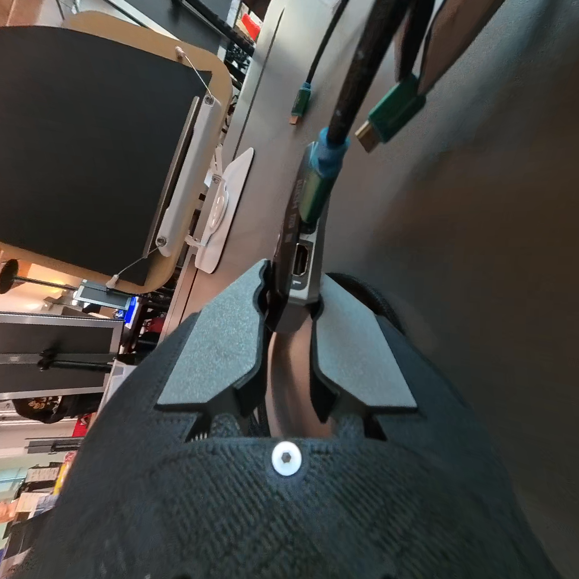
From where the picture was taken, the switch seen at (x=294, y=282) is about 96 millimeters away.
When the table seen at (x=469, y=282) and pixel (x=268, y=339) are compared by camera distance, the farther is pixel (x=268, y=339).
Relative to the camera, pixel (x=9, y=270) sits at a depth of 2704 millimeters.
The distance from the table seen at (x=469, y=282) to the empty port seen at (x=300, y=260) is 75 millimeters.
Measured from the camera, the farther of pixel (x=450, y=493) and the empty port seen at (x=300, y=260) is the empty port seen at (x=300, y=260).
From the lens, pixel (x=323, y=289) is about 109 millimeters away.
